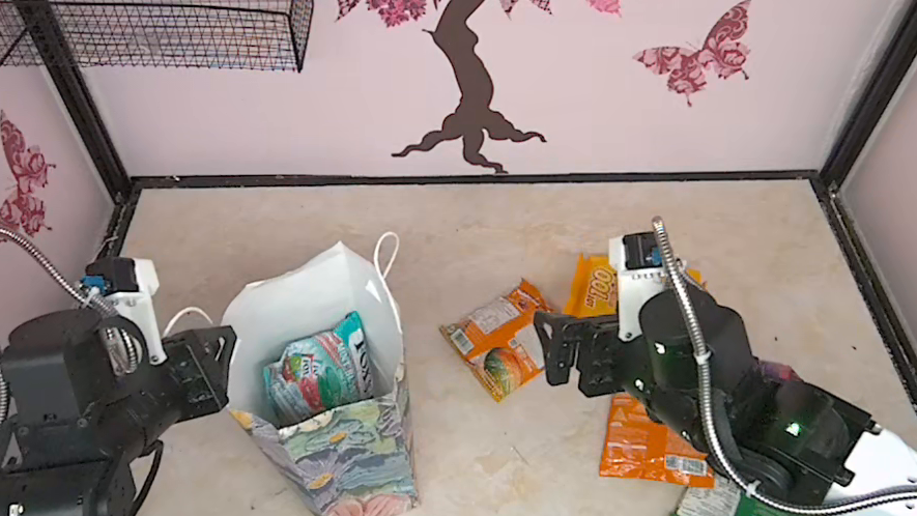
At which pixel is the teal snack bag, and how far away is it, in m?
(334, 372), 0.889 m
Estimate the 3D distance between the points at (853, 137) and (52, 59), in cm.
119.6
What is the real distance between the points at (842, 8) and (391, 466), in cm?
90.3
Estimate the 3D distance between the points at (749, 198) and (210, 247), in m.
0.857
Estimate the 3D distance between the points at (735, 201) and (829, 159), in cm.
19.3
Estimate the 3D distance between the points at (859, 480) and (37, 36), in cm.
105.8
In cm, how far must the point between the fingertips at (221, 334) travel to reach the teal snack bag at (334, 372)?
20.9
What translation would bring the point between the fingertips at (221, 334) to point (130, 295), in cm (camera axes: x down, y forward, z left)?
-4.2, -10.1, 4.3
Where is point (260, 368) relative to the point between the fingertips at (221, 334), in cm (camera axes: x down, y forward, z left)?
5.2, 12.5, -0.6
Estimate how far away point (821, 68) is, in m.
1.156
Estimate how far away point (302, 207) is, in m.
1.200
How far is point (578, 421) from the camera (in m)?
0.961
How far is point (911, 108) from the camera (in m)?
1.112
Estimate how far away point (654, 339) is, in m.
0.540
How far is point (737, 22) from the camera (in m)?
1.090
